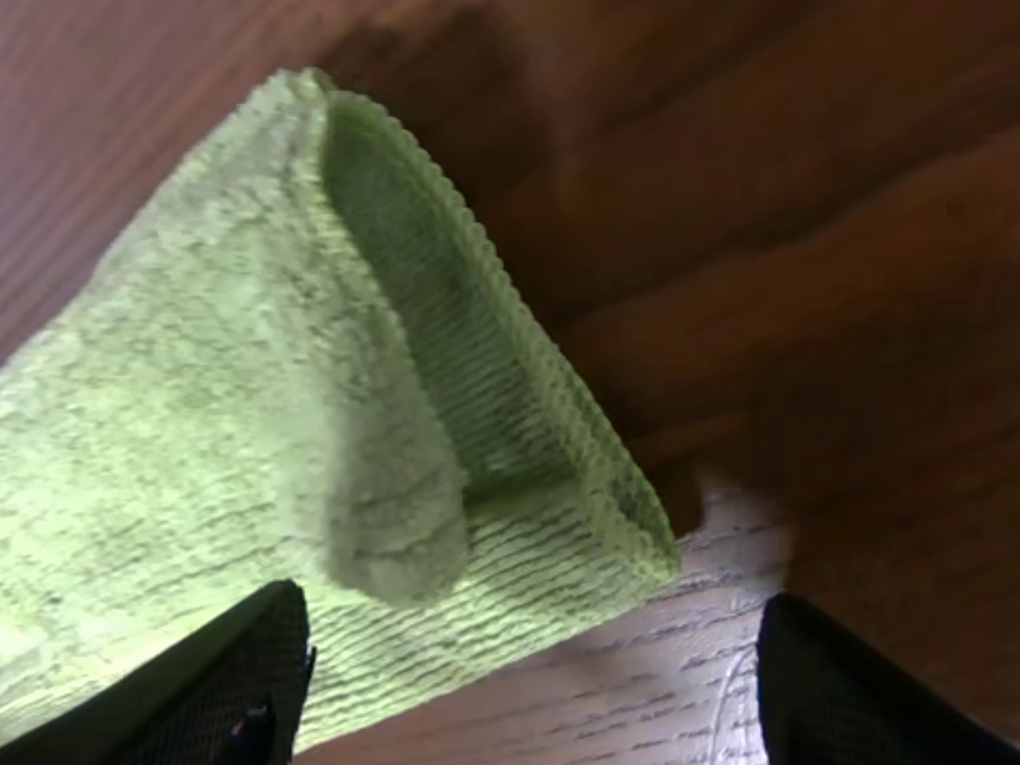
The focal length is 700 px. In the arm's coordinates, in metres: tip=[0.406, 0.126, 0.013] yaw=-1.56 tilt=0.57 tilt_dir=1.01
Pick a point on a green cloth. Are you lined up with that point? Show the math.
Green cloth: pixel (467, 511)
Where the gripper would land: (576, 602)
Error right in the picture ≈ -0.018 m
Error up in the picture ≈ 0.013 m
Picture right, in the arm's axes = (cos(yaw), sin(yaw)) = (cos(-1.56), sin(-1.56)) = (0.011, -1.000)
Picture up, in the arm's axes = (-sin(yaw), cos(yaw)) = (1.000, 0.011)
Move = error right × picture right + error up × picture up = -0.018 × (0.011, -1.000) + 0.013 × (1.000, 0.011) = (0.013, 0.018) m
Goal = tip + move = (0.406, 0.126) + (0.013, 0.018) = (0.419, 0.144) m
Length of the move = √(0.013² + 0.018²) = 0.022 m
Lined up (within 0.02 m)? 0.022 ≥ 0.02, so no
